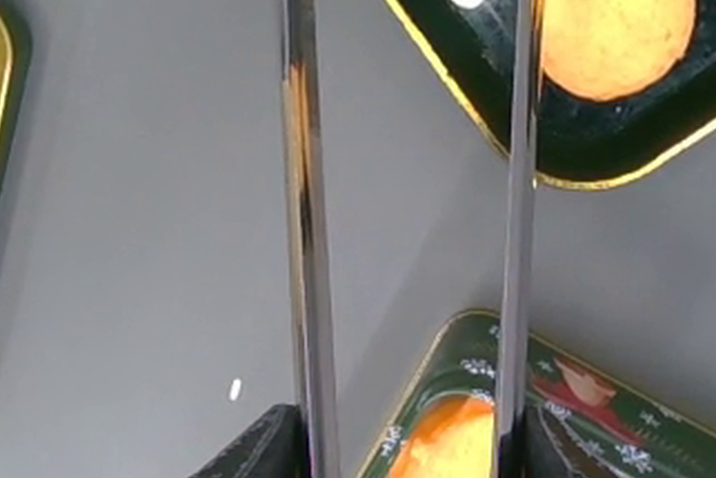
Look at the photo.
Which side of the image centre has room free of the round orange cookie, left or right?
Left
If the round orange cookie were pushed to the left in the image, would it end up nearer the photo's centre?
Yes
